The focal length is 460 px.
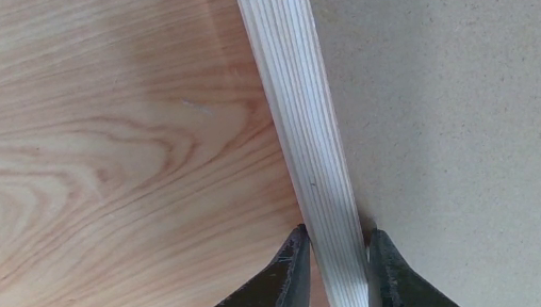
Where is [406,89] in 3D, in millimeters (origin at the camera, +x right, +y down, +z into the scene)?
(39, -19, 130)

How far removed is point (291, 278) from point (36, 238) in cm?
8.5

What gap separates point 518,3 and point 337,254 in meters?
0.09

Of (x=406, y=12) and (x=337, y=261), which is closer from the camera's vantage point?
(x=406, y=12)

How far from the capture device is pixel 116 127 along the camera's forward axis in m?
0.13

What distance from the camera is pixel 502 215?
15.1 centimetres

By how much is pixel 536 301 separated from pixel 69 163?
0.18 metres

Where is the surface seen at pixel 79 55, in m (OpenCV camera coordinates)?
(-0.046, -0.024, 0.124)

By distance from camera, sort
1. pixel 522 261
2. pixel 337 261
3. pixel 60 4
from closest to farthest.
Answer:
pixel 60 4, pixel 337 261, pixel 522 261

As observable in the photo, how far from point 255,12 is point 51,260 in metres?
0.10

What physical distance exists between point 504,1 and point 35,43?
0.397ft

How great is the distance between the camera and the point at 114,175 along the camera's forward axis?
0.456ft

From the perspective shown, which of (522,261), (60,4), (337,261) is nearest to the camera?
(60,4)

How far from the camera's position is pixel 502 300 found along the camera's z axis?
170mm

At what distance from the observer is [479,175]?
144mm

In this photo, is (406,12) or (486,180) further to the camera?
(486,180)

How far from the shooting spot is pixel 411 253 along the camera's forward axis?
0.511ft

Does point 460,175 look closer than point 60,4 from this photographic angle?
No

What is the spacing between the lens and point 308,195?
0.429 ft

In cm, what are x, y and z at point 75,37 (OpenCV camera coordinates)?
(-4.7, -2.8, 12.3)

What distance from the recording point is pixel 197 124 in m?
0.14

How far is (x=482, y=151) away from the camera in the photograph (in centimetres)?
14.1
